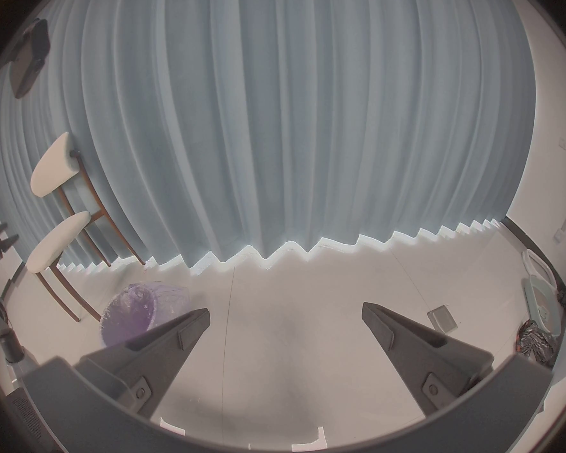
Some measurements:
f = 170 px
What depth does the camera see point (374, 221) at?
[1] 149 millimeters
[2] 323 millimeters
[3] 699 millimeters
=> [3]
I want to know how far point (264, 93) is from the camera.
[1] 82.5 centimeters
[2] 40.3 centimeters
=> [2]
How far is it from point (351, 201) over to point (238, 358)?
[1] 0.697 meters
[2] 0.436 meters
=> [1]
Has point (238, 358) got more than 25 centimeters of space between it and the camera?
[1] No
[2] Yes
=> [2]
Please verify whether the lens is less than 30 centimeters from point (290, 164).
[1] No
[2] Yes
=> [1]
